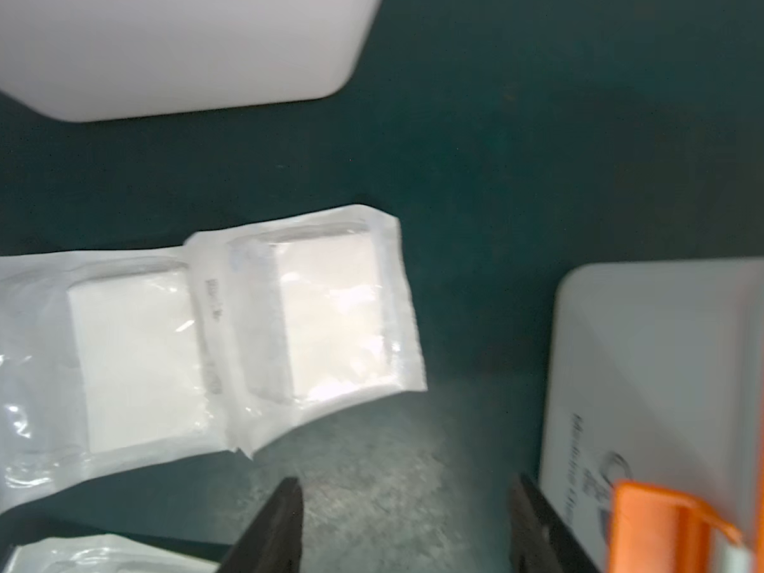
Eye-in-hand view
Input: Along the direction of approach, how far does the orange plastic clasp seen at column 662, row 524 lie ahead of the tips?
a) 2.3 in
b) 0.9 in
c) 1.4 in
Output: c)
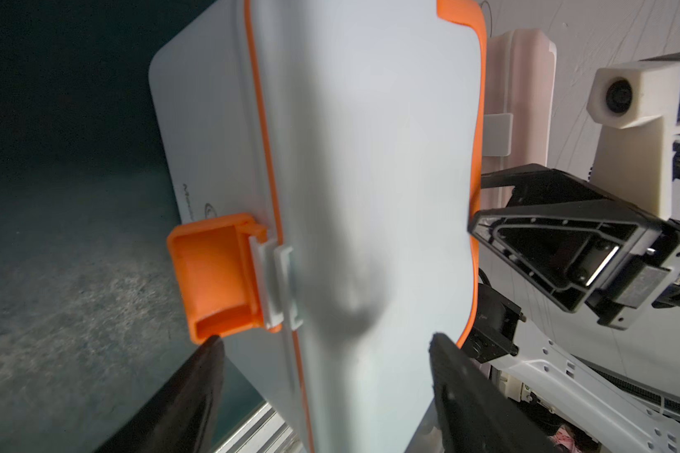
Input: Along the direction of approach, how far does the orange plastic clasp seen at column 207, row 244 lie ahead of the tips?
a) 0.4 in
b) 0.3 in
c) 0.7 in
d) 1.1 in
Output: d)
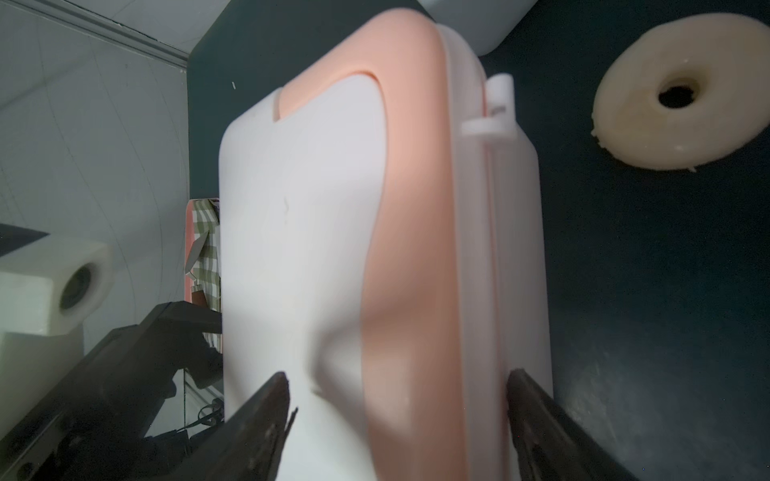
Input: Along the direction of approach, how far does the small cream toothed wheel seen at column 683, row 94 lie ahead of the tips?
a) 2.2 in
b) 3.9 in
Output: b)
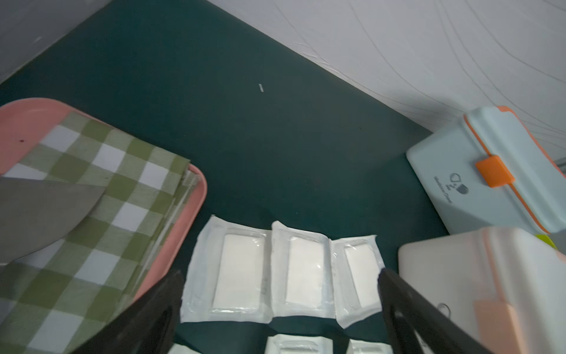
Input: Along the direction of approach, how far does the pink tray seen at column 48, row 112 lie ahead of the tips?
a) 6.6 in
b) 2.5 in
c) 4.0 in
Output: a)
